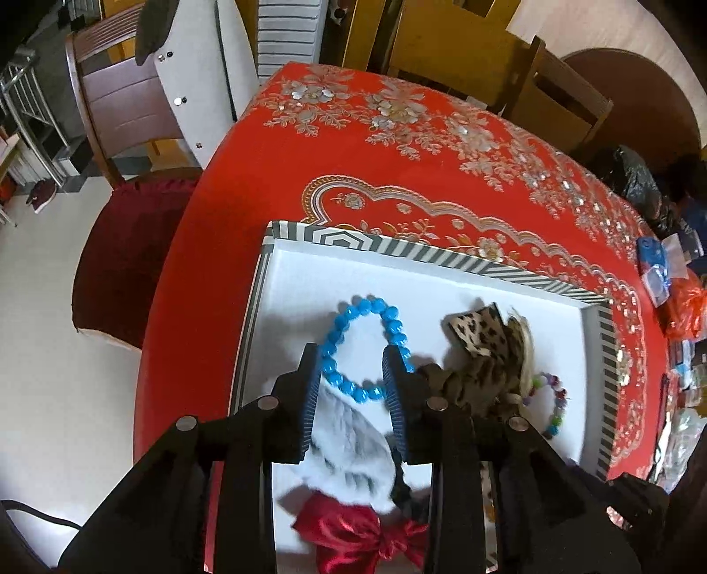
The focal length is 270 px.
### I'd like the distance from the camera to the point at (468, 173). (in inches)
10.0

### Checking: how far is the point at (573, 252) from my camera right now (inches)?
10.0

### What's the z-distance of the point at (155, 283) from the camera (inches)?
17.8

### camera to the point at (205, 406) distance pls
(in inches)
5.6

### Checking: how far is the point at (341, 192) from my camera right now (inches)?
8.3

### Which one's nearer, the point at (175, 304) or the point at (133, 371)?
point at (175, 304)

